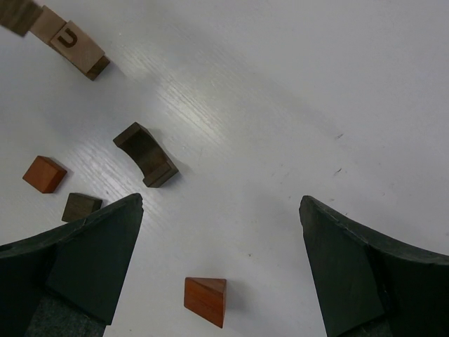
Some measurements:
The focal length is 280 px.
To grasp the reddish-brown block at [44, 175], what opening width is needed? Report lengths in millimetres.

33 millimeters

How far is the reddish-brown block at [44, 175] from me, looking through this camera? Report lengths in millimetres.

283 millimeters

